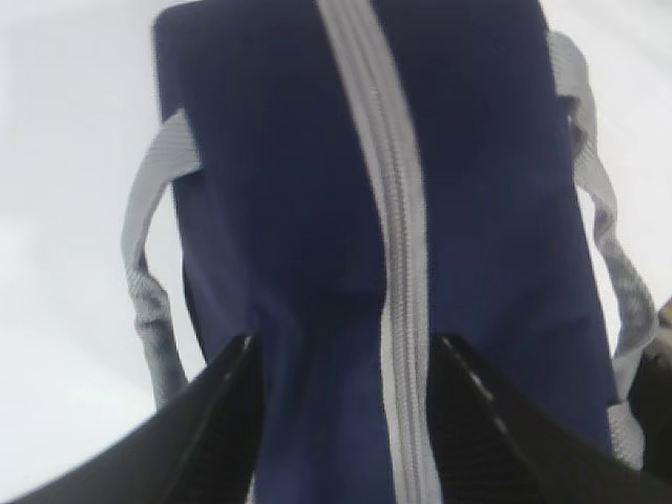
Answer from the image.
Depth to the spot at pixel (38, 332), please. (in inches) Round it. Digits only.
14
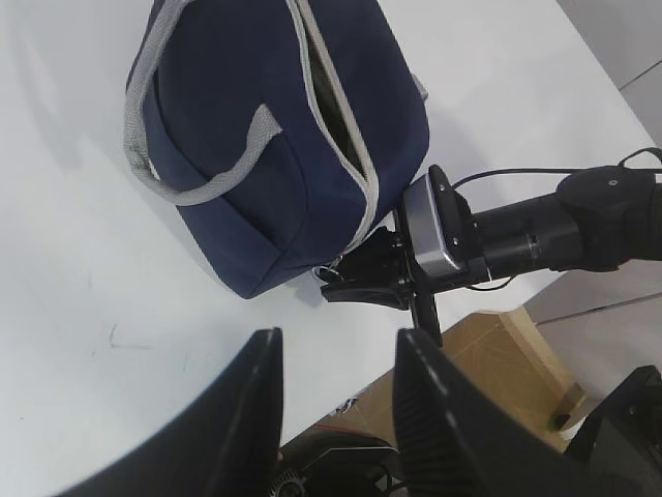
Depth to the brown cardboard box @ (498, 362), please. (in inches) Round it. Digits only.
59
